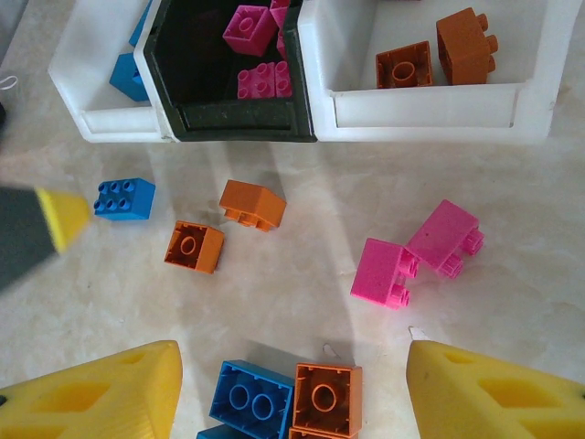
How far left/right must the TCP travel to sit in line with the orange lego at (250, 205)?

Left by 26mm.

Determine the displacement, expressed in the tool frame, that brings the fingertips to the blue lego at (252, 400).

Left by 23mm, down by 105mm, forward by 70mm.

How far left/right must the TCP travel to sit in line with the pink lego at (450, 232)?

Right by 76mm.

